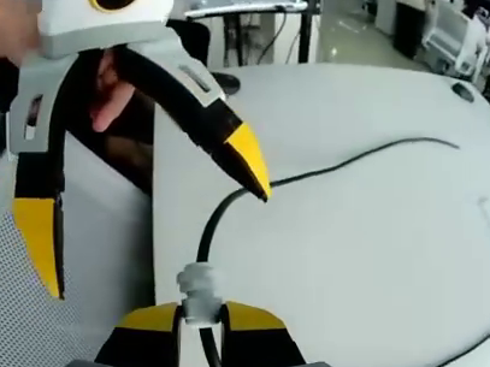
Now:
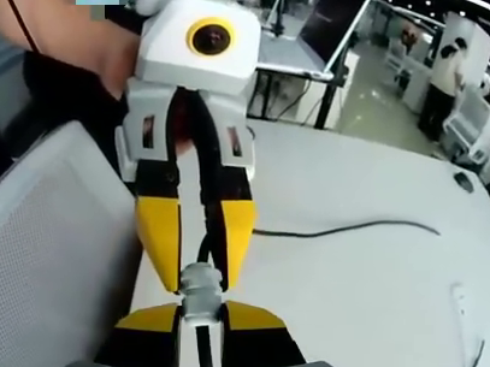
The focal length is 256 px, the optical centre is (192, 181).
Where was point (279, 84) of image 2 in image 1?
[249, 35]
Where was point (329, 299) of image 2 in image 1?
[365, 235]
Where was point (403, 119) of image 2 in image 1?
[380, 44]
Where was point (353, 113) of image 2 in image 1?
[328, 47]
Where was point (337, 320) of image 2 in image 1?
[380, 257]
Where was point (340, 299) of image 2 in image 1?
[376, 233]
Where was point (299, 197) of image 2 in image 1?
[304, 135]
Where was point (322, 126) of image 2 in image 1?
[305, 60]
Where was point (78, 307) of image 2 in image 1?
[99, 315]
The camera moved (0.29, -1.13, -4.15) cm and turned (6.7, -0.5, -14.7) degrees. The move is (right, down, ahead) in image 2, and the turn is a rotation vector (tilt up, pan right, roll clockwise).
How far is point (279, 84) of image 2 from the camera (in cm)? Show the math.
Same point in image 1: (249, 35)
Lens distortion: too large to triangulate
Depth ≈ 233.6 cm
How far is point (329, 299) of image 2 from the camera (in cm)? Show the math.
Same point in image 1: (365, 235)
Lens distortion: too large to triangulate
Depth ≈ 29.1 cm
